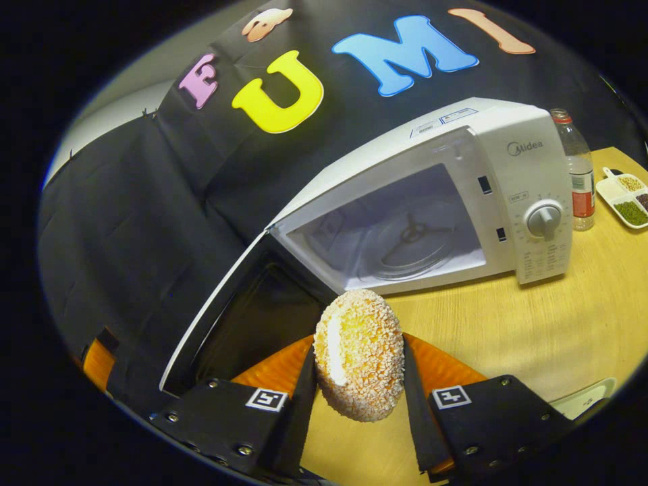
(1) If I drew a straight line from the microwave at x=519, y=169 to point x=191, y=306, how long would it be, in mm? Just the number.
Solution: 1233
(2) Please compute the straight-line distance between point x=496, y=229 and the bun at x=360, y=354. Measure in mm. Just the number.
Solution: 215
(3) what is distance of the bun at x=360, y=354 to the camera
Measure in mm. Just the number.
Solution: 98
(4) how far is point x=214, y=129 from point x=367, y=96 in real life
Measure in mm. Just the number.
Solution: 609
(5) Roughly how far is point x=302, y=367 from point x=402, y=246 in the actual scene, in mm? Just the number.
Solution: 326
